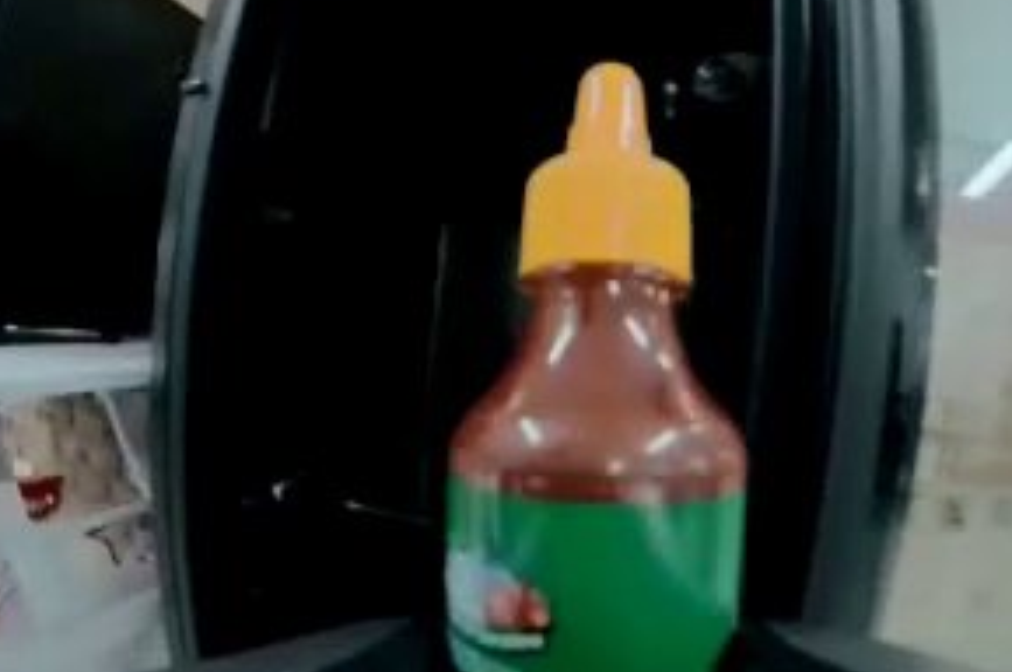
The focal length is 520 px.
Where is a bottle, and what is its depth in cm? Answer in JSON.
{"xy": [597, 477], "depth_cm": 7.4}
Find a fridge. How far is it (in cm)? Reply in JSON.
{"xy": [1010, 446], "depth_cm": 55.0}
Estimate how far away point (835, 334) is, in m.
0.154
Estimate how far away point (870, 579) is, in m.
0.156
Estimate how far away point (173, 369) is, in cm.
27.1
